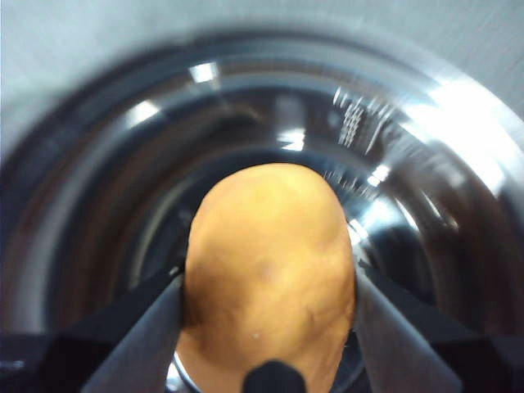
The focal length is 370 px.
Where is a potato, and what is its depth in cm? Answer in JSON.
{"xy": [270, 262], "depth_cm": 9.7}
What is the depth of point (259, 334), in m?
0.09
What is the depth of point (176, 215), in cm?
22.6
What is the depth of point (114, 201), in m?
0.20
